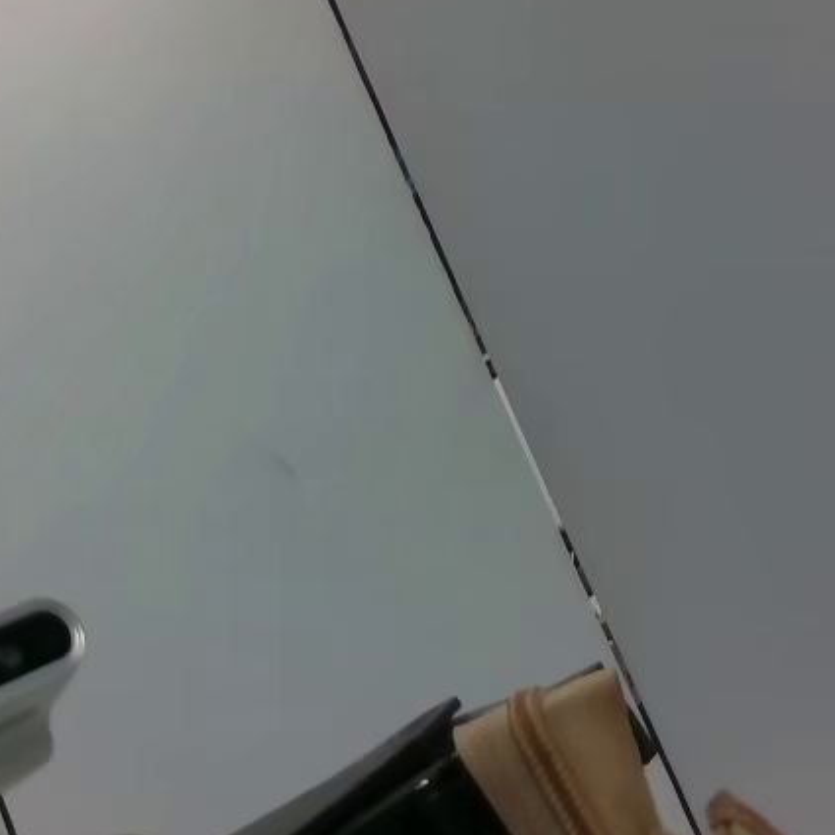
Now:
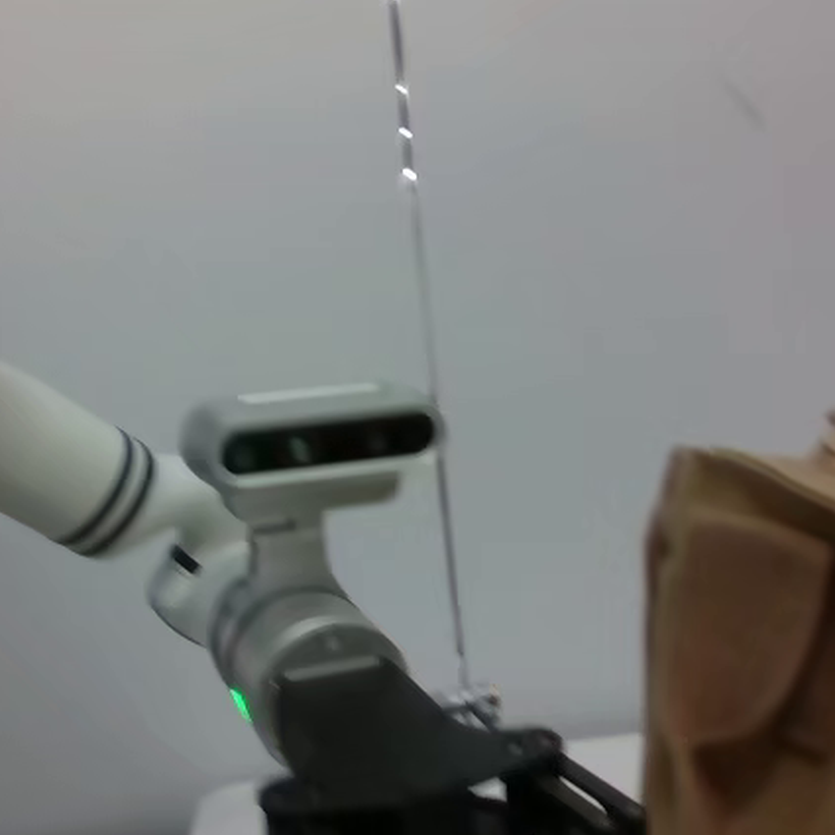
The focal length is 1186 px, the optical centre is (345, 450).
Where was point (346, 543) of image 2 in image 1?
out of view
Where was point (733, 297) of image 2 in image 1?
[320, 653]
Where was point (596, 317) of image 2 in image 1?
[183, 714]
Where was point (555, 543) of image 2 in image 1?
out of view
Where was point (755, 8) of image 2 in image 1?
[259, 365]
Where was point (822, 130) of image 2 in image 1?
[357, 465]
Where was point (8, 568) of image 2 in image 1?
out of view
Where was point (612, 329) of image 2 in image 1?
[203, 722]
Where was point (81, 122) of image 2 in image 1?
out of view
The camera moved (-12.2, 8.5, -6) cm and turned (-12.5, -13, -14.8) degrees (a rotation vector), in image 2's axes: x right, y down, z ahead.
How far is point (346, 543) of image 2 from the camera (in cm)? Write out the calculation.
In image 1: out of view, so can't triangulate
Estimated depth ~ 84.9 cm
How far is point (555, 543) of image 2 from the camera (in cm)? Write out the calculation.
In image 1: out of view, so can't triangulate
Estimated depth ~ 85.0 cm
